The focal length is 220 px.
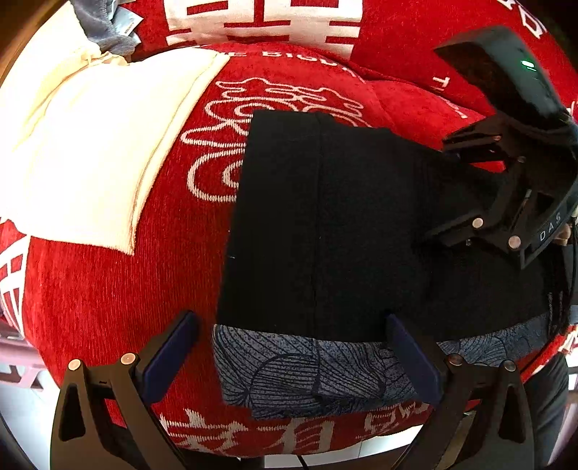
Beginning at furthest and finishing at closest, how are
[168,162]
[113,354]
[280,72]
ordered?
[280,72], [168,162], [113,354]

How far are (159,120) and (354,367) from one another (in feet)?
0.730

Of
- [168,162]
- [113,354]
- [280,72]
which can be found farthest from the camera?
[280,72]

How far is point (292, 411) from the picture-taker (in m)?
0.100

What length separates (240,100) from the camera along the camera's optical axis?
167 millimetres

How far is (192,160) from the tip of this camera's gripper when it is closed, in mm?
114

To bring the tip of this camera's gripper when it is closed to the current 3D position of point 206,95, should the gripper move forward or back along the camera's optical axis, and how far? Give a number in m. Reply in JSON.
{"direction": "forward", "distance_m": 0.031}

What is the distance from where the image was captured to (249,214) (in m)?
0.106

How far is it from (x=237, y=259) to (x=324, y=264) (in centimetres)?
4.0

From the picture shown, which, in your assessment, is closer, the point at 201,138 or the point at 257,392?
the point at 257,392

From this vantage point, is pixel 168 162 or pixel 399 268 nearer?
pixel 399 268

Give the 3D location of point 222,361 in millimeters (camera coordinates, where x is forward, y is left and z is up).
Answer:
(97, 34, -57)

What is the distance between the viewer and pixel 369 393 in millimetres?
100

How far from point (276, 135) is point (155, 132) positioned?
103 mm

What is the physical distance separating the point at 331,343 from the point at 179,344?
0.072 m

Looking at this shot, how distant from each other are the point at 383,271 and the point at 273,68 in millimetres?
268

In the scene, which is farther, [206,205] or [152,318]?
[206,205]

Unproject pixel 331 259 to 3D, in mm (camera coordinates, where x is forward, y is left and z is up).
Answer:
(104, -19, -6)

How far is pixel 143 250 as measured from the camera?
0.110m

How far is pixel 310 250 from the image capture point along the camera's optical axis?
0.343 ft

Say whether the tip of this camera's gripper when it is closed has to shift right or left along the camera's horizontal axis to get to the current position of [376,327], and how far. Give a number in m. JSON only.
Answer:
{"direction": "right", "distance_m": 0.045}

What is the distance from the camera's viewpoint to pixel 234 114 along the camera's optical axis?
0.157 metres

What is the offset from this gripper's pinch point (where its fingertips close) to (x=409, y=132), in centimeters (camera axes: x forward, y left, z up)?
(9.6, -15.0, 17.8)

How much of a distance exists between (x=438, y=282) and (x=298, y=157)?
107mm

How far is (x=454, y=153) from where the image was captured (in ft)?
0.462

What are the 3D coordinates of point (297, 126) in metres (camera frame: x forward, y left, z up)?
(0.120, -0.004, 0.071)

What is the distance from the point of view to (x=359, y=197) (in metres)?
0.113
